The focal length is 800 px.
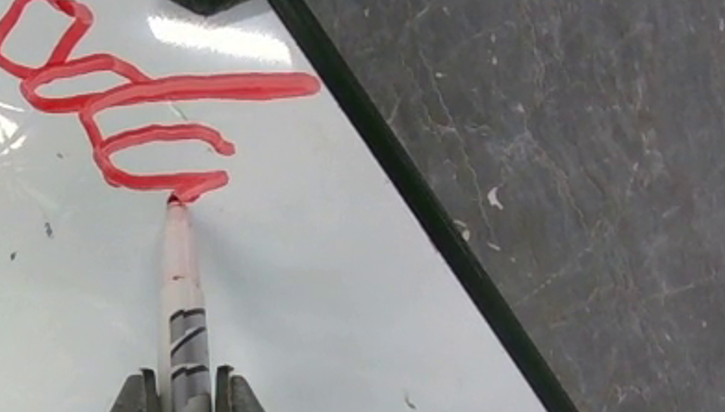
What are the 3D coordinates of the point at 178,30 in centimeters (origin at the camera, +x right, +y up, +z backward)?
(-4.0, 3.8, -17.4)

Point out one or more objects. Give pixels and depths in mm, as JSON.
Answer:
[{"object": "white marker pen", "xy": [182, 327], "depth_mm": 149}]

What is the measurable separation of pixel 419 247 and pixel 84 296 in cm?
8.6

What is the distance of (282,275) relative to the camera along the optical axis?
7.58 inches

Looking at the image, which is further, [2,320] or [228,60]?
[2,320]

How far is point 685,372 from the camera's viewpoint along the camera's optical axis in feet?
1.52

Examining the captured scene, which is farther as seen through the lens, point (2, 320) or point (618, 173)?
point (618, 173)

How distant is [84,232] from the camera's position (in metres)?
0.19

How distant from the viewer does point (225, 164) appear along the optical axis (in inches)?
7.22

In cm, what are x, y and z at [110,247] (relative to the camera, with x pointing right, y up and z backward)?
(-6.3, -1.0, -19.3)

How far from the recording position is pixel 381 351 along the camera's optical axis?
0.650 ft

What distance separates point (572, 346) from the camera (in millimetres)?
423

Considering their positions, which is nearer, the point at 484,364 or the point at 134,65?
the point at 134,65

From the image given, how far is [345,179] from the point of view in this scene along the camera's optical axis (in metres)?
0.18

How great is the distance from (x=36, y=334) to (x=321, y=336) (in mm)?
78

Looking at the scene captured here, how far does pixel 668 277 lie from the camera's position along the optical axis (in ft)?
1.51

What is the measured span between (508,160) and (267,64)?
25.0 cm

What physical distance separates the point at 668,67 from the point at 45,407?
14.75 inches
